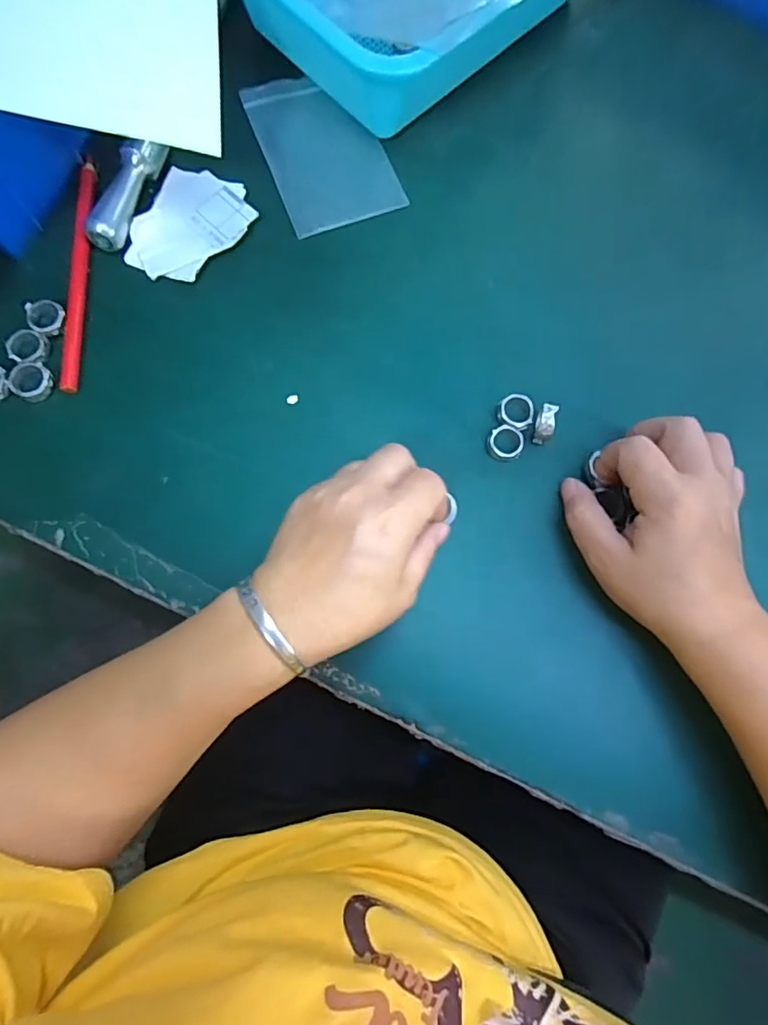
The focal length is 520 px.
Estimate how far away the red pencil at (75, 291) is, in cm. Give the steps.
Opposite edges: (89, 160), (68, 393)
Physical size across the line of sight ≈ 14.6 cm
Size in the image = √((89 − 68)² + (393 − 160)²) = 234 px
Distance = focal length × physical size / size in the image = 520 × 14.6 / 234 = 32.4 cm
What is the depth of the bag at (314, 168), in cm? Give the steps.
Opposite edges: (291, 79), (352, 225)
Physical size across the line of sight ≈ 11.0 cm
Size in the image = √((352 − 291)² + (225 − 79)²) = 158 px
Distance = focal length × physical size / size in the image = 520 × 11.0 / 158 = 36.2 cm
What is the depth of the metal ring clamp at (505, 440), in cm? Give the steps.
Opposite edges: (486, 442), (524, 442)
Physical size across the line of sight ≈ 2.3 cm
Size in the image = 524 − 486 = 38 px
Distance = focal length × physical size / size in the image = 520 × 2.3 / 38 = 31.5 cm
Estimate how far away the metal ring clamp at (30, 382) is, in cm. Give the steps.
Opposite edges: (6, 382), (53, 382)
Physical size across the line of sight ≈ 2.8 cm
Size in the image = 53 − 6 = 47 px
Distance = focal length × physical size / size in the image = 520 × 2.8 / 47 = 31.0 cm
